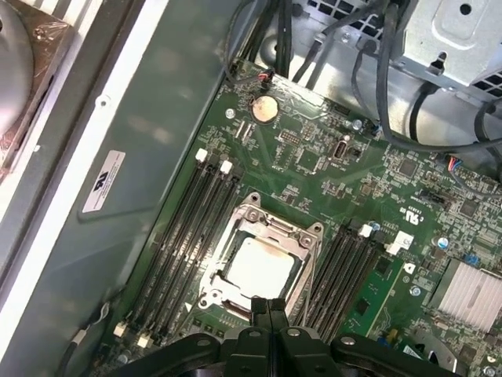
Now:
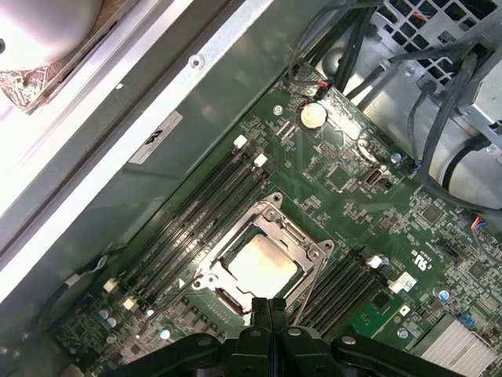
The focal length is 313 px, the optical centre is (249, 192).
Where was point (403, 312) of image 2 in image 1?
[410, 271]
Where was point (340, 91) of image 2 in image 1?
[285, 77]
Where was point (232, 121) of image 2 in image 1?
[189, 137]
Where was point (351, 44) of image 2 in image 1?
[281, 29]
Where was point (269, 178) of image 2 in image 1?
[241, 181]
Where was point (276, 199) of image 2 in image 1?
[254, 198]
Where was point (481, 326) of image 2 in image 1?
[489, 261]
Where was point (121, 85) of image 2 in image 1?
[38, 146]
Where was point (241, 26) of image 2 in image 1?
[136, 55]
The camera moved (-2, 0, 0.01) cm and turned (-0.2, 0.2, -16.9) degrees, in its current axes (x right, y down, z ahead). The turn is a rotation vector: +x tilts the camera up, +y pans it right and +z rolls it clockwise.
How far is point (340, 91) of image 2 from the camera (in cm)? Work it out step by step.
In image 1: (285, 77)
Lens distortion: small
Without the rotation = (285, 77) rotated by (0.2, -0.2, 16.9) degrees = (316, 91)
Disparity in x = 316 − 340 = -24 px
Pixels from centre = 316 − 249 = 67 px
Depth = (focal length × move right − pixels from centre × move ahead) / disparity = (313 × (-2) − 67 × 0.01) / (-24) = (-626 − 0.67) / (-24) = -626.67 / (-24) = 26.1 cm
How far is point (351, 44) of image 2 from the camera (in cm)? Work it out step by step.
In image 1: (281, 29)
Lens distortion: small
Without the rotation = (281, 29) rotated by (0.2, -0.2, 16.9) degrees = (326, 44)
Disparity in x = 326 − 351 = -25 px
Pixels from centre = 326 − 249 = 77 px
Depth = (focal length × move right − pixels from centre × move ahead) / disparity = (313 × (-2) − 77 × 0.01) / (-25) = (-626 − 0.77) / (-25) = -626.77 / (-25) = 25.1 cm
